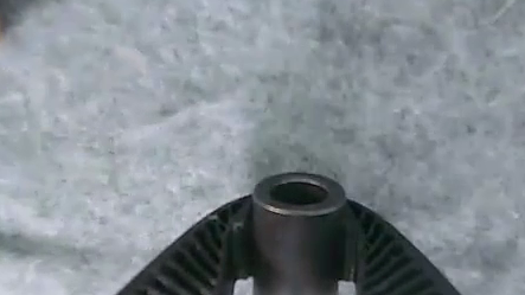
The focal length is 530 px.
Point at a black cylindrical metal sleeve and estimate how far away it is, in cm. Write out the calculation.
Position in the image: (300, 210)
Edge pixels: (253, 265), (343, 265)
Span in pixels = 343 - 253 = 90 px
Physical span ≈ 1.9 cm
Depth = focal length · physical span / span in pixels = 530 · 1.9 / 90 = 11.2 cm
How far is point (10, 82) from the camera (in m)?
0.118
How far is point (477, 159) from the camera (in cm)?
12.0
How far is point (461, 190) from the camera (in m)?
0.123
